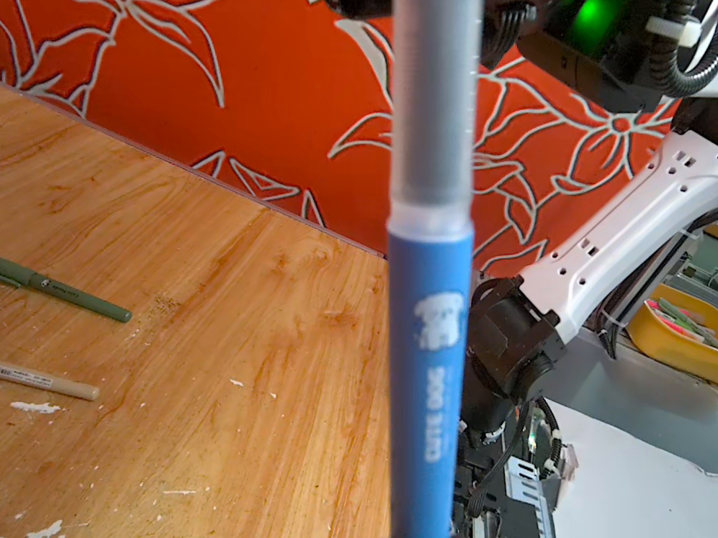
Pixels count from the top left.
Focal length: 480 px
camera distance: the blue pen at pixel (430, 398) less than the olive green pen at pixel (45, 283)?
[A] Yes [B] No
A

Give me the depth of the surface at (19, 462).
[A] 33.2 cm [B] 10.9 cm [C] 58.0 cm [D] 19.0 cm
A

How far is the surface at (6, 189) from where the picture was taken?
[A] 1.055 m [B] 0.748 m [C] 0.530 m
C

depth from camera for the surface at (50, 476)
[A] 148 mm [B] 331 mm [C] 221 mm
B

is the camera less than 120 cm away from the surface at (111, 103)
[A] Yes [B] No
A

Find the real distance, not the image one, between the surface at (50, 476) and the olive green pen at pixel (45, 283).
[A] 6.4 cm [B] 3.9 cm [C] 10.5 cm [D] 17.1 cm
D

